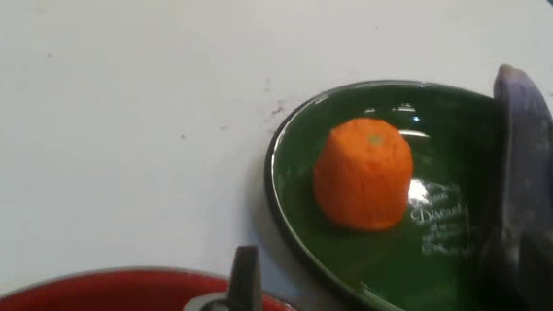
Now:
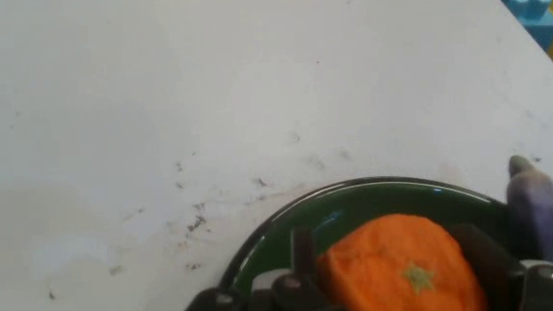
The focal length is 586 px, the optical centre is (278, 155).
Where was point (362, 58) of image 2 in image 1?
[415, 27]
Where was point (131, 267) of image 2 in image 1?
[232, 127]
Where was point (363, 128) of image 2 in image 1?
[408, 68]
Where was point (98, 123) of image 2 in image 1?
[215, 53]
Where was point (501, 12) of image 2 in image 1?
[542, 3]
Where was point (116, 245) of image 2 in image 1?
[223, 116]
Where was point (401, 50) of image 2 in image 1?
[448, 23]
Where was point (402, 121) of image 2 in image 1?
[441, 66]
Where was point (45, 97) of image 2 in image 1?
[181, 37]
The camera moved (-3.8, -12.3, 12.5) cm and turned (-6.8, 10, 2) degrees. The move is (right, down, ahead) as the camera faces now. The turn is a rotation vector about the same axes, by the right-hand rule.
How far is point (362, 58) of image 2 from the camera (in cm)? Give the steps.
In image 1: (415, 27)
Lens distortion: small
Without the rotation = (415, 27) rotated by (6.8, -10, -2) degrees = (307, -47)
Shift in y = -47 - 58 = -105 px
Pixels from centre = -47 - 155 = -202 px
Depth = (focal length * move down - pixels from centre * move ahead) / shift = (586 * (-12.3) - (-202) * 12.5) / (-105) = (-7207.8 - (-2525)) / (-105) = -4682.8 / (-105) = 44.6 cm
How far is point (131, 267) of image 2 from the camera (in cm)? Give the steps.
In image 1: (232, 127)
Lens distortion: small
Without the rotation = (232, 127) rotated by (6.8, -10, -2) degrees = (123, 58)
Shift in y = 58 - 267 = -209 px
Pixels from centre = 58 - 155 = -97 px
Depth = (focal length * move down - pixels from centre * move ahead) / shift = (586 * (-12.3) - (-97) * 12.5) / (-209) = (-7207.8 - (-1212.5)) / (-209) = -5995.3 / (-209) = 28.7 cm
